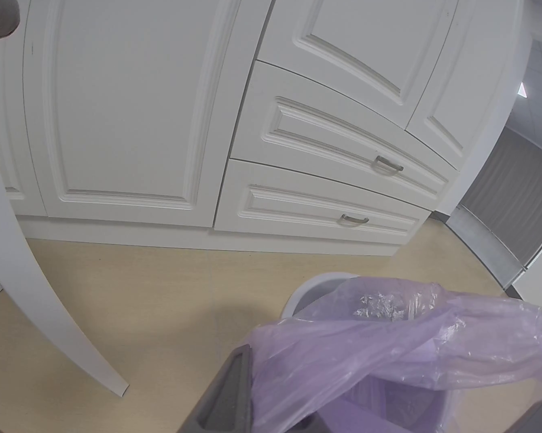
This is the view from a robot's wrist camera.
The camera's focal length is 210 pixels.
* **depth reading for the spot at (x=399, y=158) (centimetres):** 52
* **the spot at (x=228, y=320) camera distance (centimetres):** 39
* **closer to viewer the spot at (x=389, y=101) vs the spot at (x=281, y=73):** spot at (x=281, y=73)
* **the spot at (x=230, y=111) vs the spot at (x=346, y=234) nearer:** spot at (x=230, y=111)
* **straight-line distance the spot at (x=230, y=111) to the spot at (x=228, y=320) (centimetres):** 40
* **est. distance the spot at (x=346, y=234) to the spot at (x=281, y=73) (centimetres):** 49
